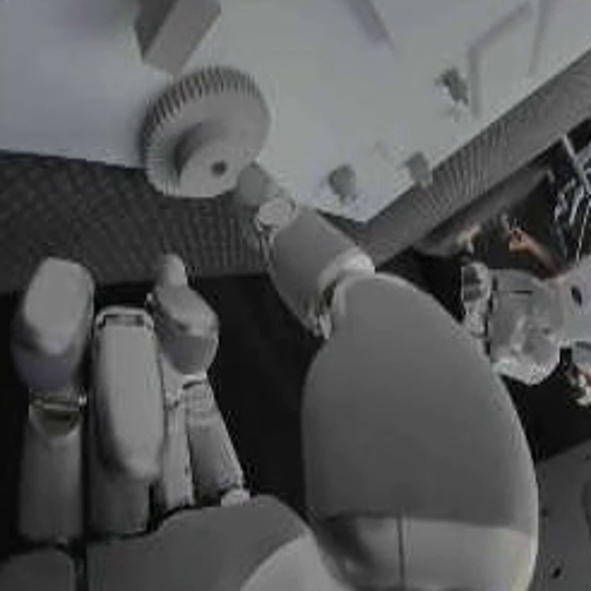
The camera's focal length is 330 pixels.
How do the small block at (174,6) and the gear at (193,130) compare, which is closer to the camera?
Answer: small block
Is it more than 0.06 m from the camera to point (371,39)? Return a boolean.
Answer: True
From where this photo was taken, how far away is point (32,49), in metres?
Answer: 0.069
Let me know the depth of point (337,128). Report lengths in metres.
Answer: 0.202
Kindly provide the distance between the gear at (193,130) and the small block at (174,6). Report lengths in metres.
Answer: 0.059
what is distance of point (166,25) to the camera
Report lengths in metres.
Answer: 0.067
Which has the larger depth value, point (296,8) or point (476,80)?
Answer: point (476,80)
